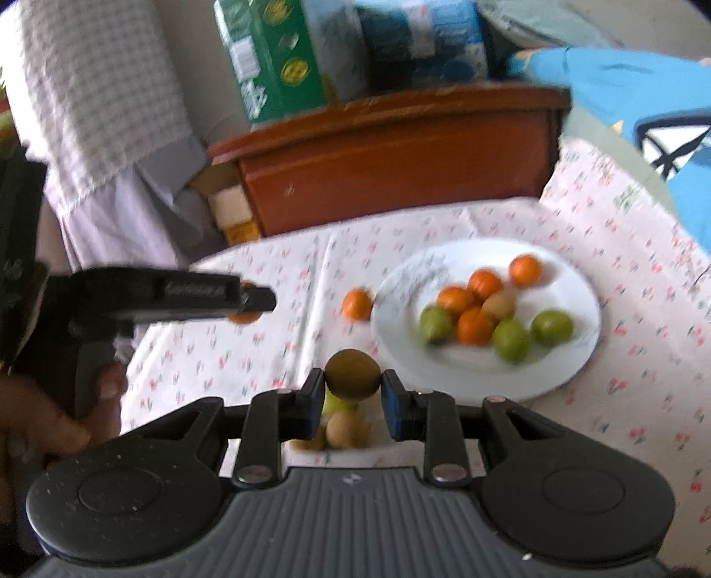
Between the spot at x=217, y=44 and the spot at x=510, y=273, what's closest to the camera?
the spot at x=510, y=273
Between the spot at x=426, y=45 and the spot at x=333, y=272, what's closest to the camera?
the spot at x=333, y=272
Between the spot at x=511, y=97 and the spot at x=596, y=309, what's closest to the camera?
the spot at x=596, y=309
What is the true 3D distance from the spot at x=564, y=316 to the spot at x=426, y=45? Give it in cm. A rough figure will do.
52 centimeters
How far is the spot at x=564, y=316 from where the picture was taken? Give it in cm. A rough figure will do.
21 centimeters
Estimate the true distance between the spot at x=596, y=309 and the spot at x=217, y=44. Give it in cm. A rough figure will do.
89 centimeters
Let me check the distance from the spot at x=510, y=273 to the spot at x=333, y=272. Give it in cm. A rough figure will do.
19 centimeters
